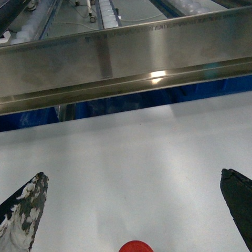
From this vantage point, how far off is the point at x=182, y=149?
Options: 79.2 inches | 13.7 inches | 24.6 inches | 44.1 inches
13.7 inches
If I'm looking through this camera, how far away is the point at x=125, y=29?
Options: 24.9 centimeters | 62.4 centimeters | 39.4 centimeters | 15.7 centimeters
24.9 centimeters
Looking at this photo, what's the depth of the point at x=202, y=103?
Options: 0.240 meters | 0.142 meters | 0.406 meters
0.406 meters
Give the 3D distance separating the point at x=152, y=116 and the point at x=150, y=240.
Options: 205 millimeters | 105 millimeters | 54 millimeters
205 millimeters
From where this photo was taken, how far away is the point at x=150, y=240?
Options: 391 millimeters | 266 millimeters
266 millimeters
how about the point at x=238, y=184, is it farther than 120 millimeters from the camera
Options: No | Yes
No
